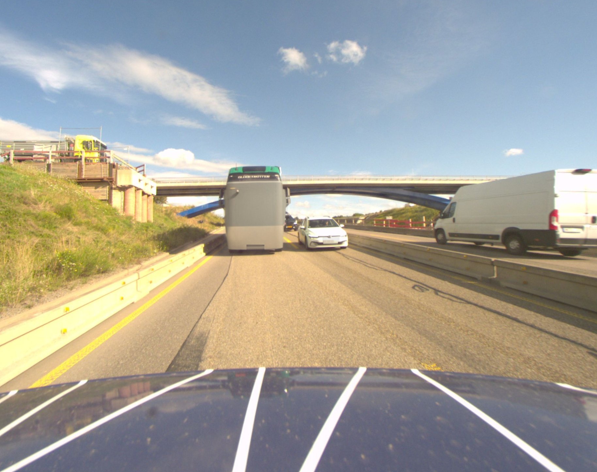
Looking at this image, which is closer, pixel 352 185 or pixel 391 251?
pixel 391 251

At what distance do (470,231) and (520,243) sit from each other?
2276mm

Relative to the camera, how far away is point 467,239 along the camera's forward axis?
43.6ft

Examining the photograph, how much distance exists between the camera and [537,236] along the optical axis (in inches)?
400

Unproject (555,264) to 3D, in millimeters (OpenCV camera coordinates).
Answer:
(7485, 810, 9921)

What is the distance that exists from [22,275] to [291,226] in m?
24.8

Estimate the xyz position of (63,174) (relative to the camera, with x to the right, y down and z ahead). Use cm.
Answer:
(-1891, -490, 2138)

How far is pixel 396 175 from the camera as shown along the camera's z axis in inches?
2179

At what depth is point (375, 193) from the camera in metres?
62.6

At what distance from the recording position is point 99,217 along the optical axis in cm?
1811

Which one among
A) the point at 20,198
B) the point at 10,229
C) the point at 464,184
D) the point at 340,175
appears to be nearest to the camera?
the point at 10,229

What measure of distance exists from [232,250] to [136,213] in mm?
17078

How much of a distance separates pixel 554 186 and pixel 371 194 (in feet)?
178

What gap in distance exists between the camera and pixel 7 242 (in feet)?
31.2

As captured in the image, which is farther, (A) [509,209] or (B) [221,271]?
(A) [509,209]

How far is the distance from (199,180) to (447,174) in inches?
1758

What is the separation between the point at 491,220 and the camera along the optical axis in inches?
469

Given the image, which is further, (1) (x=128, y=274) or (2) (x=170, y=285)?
(1) (x=128, y=274)

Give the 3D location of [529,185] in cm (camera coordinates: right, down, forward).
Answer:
(734, -168, 1056)

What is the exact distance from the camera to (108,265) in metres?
7.34

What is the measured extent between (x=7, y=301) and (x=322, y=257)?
30.3ft

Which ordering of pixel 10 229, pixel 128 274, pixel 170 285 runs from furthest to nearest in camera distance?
pixel 10 229 → pixel 128 274 → pixel 170 285

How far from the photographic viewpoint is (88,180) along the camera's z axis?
2166cm
